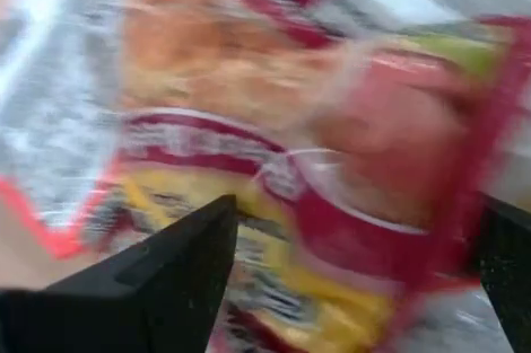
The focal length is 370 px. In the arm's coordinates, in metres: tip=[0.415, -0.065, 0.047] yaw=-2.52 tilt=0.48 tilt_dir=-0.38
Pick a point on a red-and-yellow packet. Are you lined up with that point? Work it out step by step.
Red-and-yellow packet: pixel (329, 161)
Going straight down, the gripper lands at: (350, 211)
Error right in the picture ≈ 0.000 m
Error up in the picture ≈ 0.015 m
Picture right, in the arm's axes = (cos(yaw), sin(yaw)) = (cos(-2.52), sin(-2.52)) = (-0.813, -0.582)
Picture up, in the arm's axes = (-sin(yaw), cos(yaw)) = (0.582, -0.813)
Move = error right * picture right + error up * picture up = 0.000 * (-0.813, -0.582) + 0.015 * (0.582, -0.813) = (0.009, -0.012) m
Goal = tip + move = (0.415, -0.065) + (0.009, -0.012) = (0.424, -0.077) m
Length of the move = sqrt(0.009^2 + (-0.012)^2) = 0.015 m
Lined up (within 0.02 m)? 0.015 < 0.02, so yes
